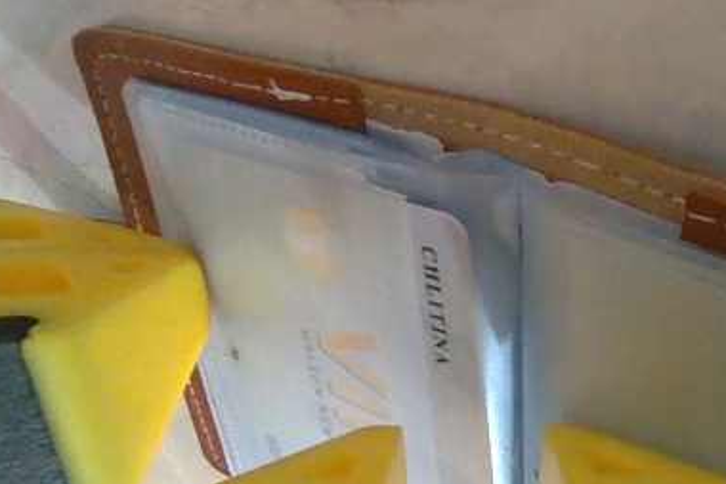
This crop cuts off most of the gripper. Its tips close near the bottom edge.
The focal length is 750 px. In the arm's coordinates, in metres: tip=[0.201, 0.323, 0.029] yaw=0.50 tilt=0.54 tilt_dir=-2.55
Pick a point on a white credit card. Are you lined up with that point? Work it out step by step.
White credit card: at (358, 293)
Going straight down, the gripper lands at: (501, 421)
Gap right in the image ≈ -0.023 m
Gap up in the image ≈ 0.012 m
Image right, in the arm's axes = (cos(yaw), sin(yaw)) = (cos(0.50), sin(0.50)) = (0.878, 0.479)
Image up, in the arm's axes = (-sin(yaw), cos(yaw)) = (-0.479, 0.878)
Move = gap right × image right + gap up × image up = -0.023 × (0.878, 0.479) + 0.012 × (-0.479, 0.878) = (-0.026, 0.000) m
Goal = tip + move = (0.201, 0.323) + (-0.026, 0.000) = (0.175, 0.323) m
Distance to move = √((-0.026)² + 0.000²) = 0.026 m
Lined up (within 0.02 m)? 0.026 ≥ 0.02, so no
